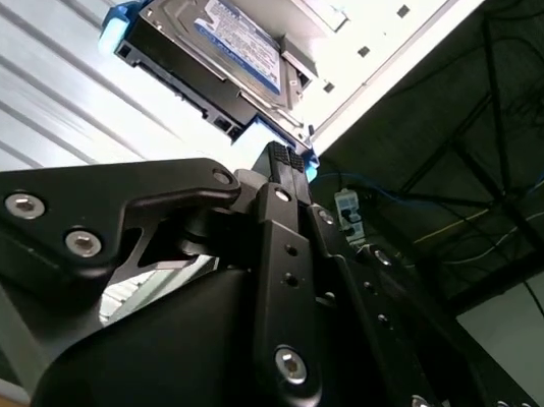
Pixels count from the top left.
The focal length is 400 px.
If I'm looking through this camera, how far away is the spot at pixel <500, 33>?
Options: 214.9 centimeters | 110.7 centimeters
110.7 centimeters
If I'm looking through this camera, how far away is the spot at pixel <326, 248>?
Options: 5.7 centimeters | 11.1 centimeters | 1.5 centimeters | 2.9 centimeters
11.1 centimeters
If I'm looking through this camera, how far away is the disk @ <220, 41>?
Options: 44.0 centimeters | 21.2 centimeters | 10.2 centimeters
21.2 centimeters
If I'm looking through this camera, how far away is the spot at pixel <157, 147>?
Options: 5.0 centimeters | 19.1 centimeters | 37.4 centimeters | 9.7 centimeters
37.4 centimeters
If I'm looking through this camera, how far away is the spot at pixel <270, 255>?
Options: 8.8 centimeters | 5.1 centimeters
8.8 centimeters
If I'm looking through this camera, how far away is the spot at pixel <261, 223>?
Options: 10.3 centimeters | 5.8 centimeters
10.3 centimeters
